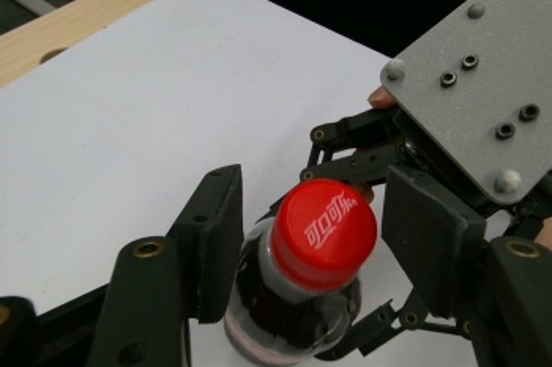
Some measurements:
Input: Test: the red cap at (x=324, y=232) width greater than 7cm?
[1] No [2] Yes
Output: 1
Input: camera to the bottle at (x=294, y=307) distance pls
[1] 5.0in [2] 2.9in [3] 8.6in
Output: 1
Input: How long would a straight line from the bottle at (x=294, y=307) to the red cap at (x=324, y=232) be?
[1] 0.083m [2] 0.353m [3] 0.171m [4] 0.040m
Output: 4
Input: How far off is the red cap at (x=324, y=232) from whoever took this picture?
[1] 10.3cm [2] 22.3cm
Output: 1
